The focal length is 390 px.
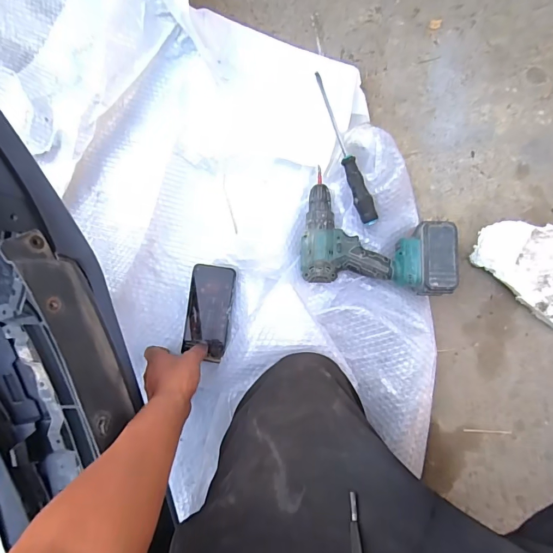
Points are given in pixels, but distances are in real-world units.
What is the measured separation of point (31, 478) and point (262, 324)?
1.469ft

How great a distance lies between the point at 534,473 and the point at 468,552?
1.243 ft

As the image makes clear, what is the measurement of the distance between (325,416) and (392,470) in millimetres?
99

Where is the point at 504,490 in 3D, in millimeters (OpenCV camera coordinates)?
(369, 346, 632)

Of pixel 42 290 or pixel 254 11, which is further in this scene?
pixel 254 11

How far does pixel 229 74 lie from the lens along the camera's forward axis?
70.4 centimetres

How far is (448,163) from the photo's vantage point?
0.692 m

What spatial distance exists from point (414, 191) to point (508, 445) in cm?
44.7

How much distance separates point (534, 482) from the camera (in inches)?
24.71

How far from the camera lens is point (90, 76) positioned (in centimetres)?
70.8

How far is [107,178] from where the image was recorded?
0.720 meters

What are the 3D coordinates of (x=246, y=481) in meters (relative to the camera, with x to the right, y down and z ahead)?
(-0.035, 0.240, 0.458)

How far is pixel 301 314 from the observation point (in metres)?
0.602

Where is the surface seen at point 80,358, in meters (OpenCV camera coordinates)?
(-0.226, 0.094, 0.452)

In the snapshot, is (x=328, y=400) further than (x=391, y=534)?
Yes

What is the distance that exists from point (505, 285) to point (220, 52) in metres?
0.645

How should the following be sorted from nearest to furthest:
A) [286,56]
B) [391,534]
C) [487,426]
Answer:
[391,534] → [487,426] → [286,56]

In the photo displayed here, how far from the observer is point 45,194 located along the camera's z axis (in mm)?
459

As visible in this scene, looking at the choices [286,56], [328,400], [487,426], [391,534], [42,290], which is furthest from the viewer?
[286,56]

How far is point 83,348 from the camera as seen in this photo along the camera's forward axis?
459 millimetres

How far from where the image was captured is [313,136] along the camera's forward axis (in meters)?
0.690

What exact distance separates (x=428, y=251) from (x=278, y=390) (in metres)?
0.309

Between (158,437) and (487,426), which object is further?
(487,426)
